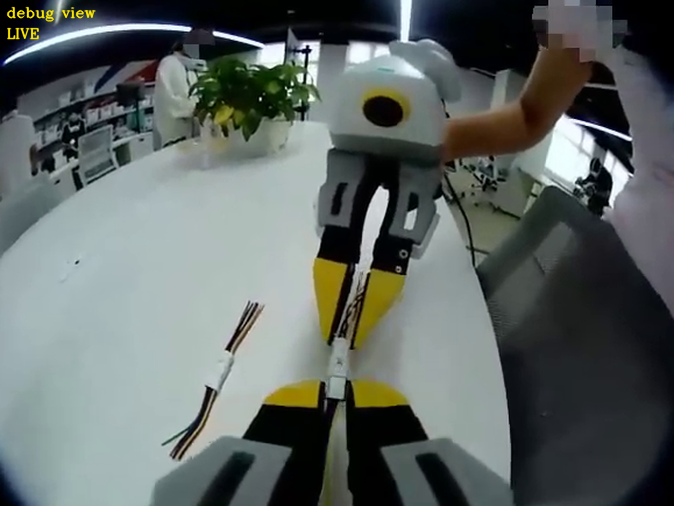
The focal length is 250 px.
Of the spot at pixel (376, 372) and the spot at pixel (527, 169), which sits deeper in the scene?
the spot at pixel (527, 169)
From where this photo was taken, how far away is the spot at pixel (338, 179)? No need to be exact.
approx. 165 mm
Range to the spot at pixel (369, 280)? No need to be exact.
approx. 140 mm
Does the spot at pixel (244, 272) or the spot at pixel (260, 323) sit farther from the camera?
the spot at pixel (244, 272)
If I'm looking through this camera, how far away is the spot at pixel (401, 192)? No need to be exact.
approx. 156 mm
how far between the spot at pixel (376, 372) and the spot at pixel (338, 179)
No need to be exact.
approx. 151 mm
